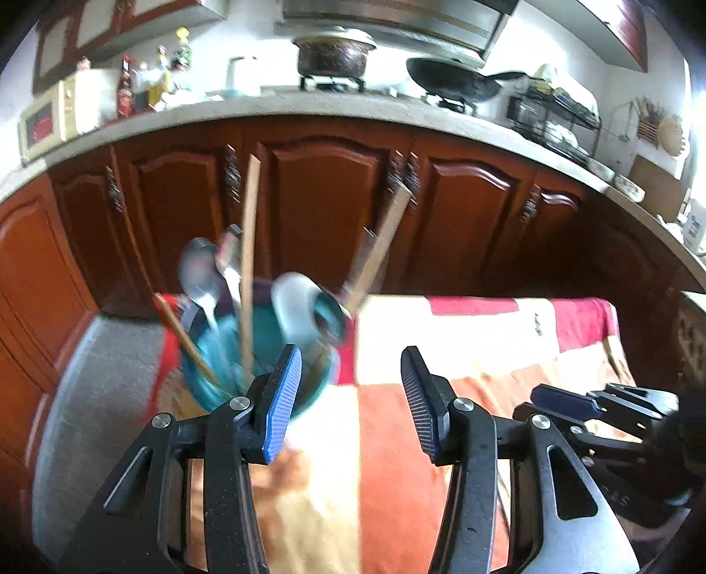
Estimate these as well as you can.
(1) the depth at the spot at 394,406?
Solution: Estimated at 11.3 inches.
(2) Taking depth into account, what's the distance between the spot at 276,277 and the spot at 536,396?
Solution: 29.2 inches or so.
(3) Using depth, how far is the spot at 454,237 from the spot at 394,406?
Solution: Around 23.4 inches.
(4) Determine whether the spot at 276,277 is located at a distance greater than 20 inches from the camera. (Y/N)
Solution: Y.
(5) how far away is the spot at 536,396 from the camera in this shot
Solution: Depth: 5.8 inches.
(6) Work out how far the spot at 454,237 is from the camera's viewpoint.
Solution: About 29.3 inches.
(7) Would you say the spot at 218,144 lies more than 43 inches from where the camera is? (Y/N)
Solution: N.
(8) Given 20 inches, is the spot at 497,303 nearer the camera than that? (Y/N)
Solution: Y.
